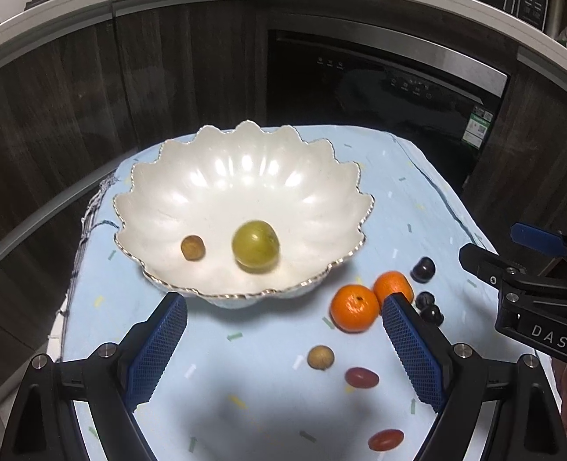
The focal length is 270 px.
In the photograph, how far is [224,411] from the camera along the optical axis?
186mm

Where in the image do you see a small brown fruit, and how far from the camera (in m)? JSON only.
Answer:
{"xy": [192, 248], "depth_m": 0.271}

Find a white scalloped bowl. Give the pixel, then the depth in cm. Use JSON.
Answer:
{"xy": [243, 168], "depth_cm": 38.0}

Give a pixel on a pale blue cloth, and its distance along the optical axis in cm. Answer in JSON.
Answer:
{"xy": [252, 366], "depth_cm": 21.7}

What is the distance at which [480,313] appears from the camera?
0.799 ft

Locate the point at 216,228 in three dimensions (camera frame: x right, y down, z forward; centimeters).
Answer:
(-8.1, -0.2, 31.7)

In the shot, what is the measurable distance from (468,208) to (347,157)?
336 mm

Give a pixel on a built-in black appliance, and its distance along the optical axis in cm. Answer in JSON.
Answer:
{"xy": [380, 90], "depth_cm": 51.1}

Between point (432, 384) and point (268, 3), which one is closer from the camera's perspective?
point (432, 384)

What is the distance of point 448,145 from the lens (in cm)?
47.9

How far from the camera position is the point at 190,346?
0.23 m

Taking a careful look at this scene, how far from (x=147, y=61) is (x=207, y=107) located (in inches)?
8.82

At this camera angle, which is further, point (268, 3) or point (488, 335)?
point (268, 3)

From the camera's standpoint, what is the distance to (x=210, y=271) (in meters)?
0.27

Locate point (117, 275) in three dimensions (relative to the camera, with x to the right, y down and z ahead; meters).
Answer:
(-0.191, 0.053, 0.266)

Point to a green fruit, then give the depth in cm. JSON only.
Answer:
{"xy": [256, 246], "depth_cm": 25.6}

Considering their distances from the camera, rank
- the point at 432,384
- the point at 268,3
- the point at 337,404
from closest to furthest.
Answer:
the point at 432,384 < the point at 337,404 < the point at 268,3

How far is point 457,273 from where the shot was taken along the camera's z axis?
28.4cm

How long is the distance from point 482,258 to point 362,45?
53.6 cm

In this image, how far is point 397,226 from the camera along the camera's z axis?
13.29 inches

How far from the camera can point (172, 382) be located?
19.9 centimetres

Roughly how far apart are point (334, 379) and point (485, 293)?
0.22m
